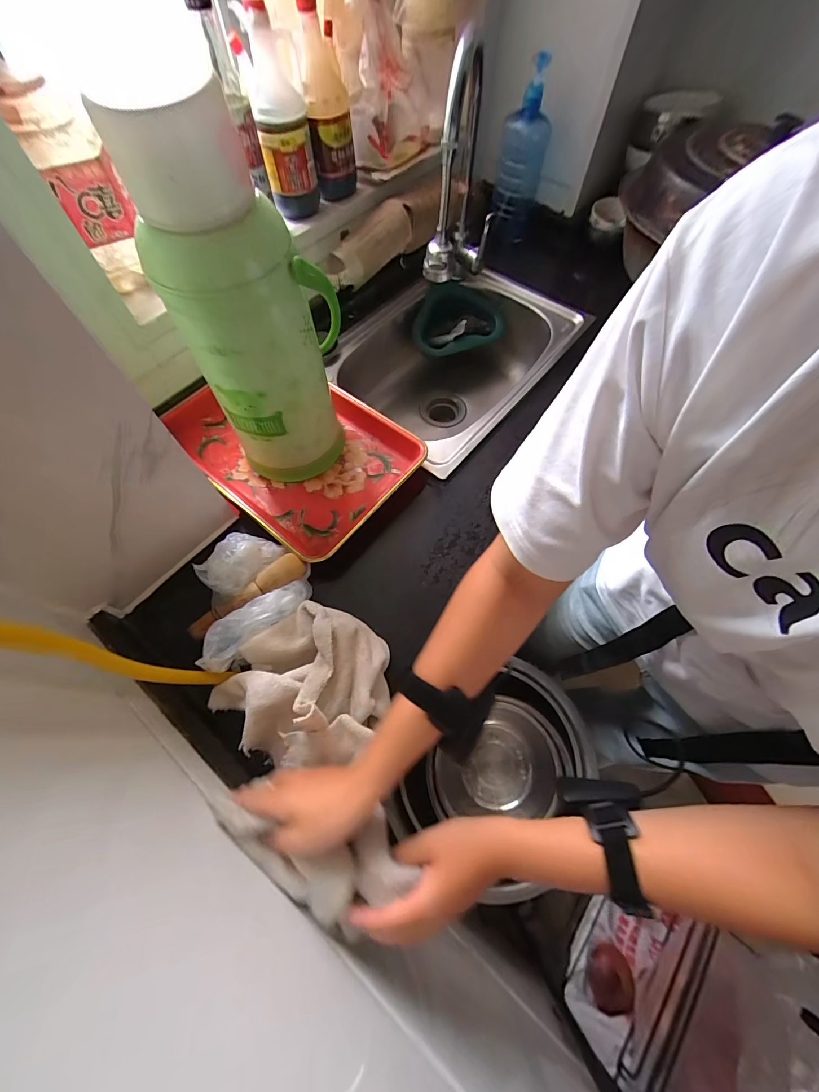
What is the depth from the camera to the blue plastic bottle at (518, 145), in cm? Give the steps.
Edges: (543, 50), (506, 238)
True span parallel to the image plane ≈ 39.7 cm
Span in the image = √((543 - 506)² + (238 - 50)²) = 192 px
Focal length ≈ 380 px
Distance = focal length × true span / span in the image = 380 × 39.7 / 192 = 78.6 cm
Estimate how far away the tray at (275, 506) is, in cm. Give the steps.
Edges: (199, 388), (350, 537)
True span parallel to the image plane ≈ 34.5 cm
Span in the image = √((350 - 199)² + (537 - 388)²) = 212 px
Distance = focal length × true span / span in the image = 380 × 34.5 / 212 = 61.8 cm
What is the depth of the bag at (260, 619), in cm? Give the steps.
Edges: (205, 670), (304, 580)
True span parallel to the image plane ≈ 16.9 cm
Span in the image = √((304 - 205)² + (670 - 580)²) = 134 px
Distance = focal length × true span / span in the image = 380 × 16.9 / 134 = 47.9 cm
